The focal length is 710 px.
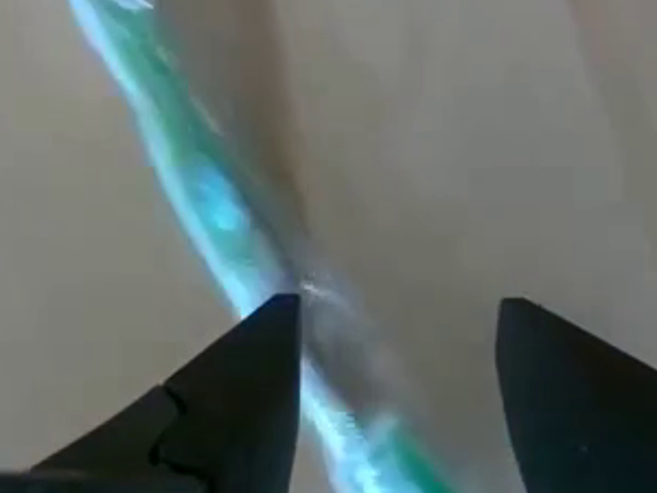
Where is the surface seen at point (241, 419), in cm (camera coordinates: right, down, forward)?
(-0.8, 1.7, 6.9)

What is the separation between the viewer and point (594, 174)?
5.33 inches

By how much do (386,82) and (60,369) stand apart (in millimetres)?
80

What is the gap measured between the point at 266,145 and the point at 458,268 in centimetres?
4.3

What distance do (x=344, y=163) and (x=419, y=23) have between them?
31mm

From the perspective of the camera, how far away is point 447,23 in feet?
0.44

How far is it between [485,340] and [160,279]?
0.06 m

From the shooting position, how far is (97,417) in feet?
0.42

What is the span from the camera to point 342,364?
0.431 feet

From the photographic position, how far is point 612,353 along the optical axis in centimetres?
8.3

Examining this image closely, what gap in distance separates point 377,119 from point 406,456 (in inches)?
2.46

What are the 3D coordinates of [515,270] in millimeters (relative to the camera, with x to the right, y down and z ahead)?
(35, 4, 134)

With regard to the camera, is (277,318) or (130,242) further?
(130,242)

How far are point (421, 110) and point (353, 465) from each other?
0.219ft

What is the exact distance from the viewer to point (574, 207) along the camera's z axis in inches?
5.31

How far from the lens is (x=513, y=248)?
0.13m

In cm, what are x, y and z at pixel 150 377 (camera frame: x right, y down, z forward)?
(-3.2, 2.4, 12.9)

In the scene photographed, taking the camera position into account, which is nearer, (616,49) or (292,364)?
(292,364)

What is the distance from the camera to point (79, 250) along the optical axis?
0.13 meters

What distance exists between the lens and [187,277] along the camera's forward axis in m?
0.13
